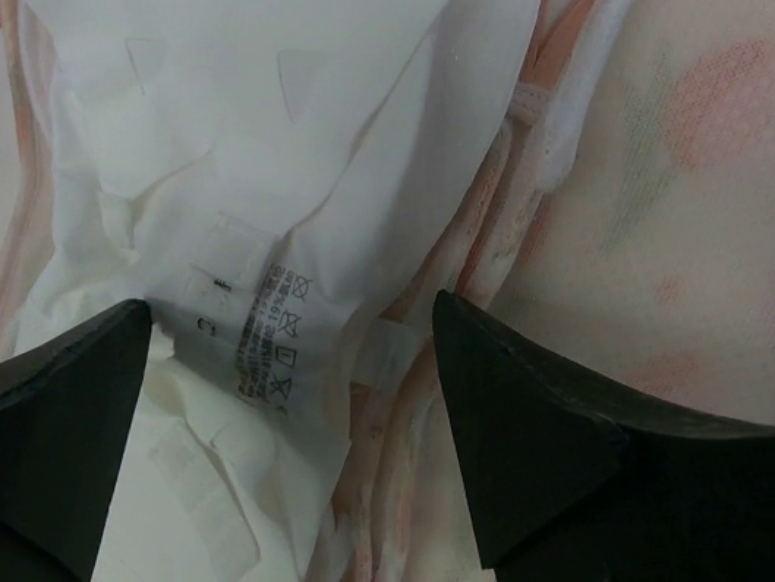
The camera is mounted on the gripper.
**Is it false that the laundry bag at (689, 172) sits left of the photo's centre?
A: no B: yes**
B

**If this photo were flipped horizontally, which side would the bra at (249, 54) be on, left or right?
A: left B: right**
B

